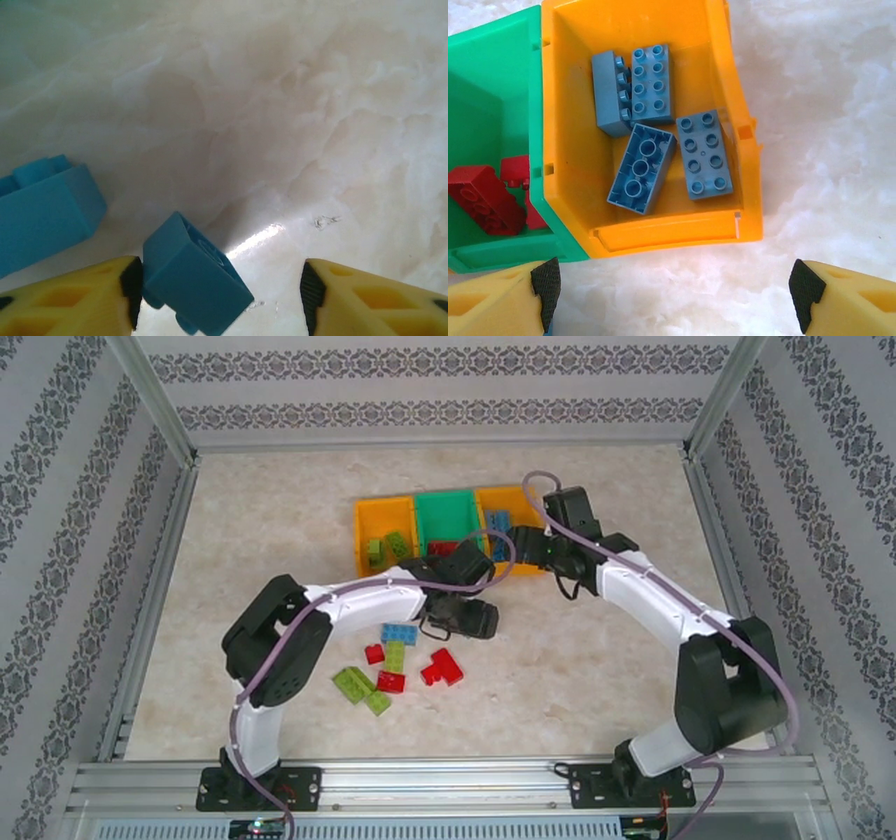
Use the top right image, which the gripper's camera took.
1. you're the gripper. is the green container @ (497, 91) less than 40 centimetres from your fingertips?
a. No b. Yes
b.
